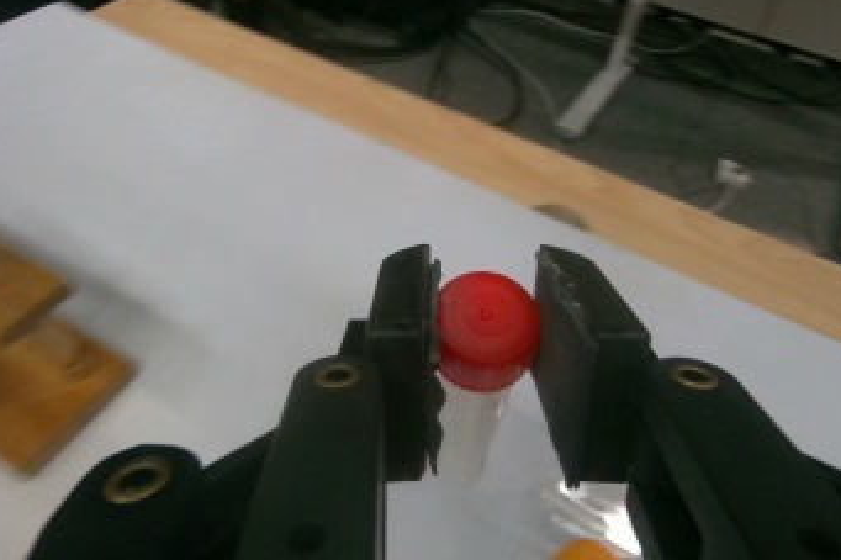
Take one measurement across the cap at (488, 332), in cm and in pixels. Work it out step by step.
Actual size ≈ 2.0 cm
Edge pixels: (488, 272), (488, 391)
Apparent size = 391 − 272 = 119 px
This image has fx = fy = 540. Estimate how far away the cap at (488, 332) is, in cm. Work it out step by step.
Depth = focal length × actual size ÷ apparent size = 540 × 2.0 ÷ 119 = 9.1 cm
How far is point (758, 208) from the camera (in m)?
1.33
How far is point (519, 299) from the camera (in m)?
0.09
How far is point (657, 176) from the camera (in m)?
1.38
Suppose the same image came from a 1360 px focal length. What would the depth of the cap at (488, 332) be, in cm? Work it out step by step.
Depth = focal length × actual size ÷ apparent size = 1360 × 2.0 ÷ 119 = 22.9 cm
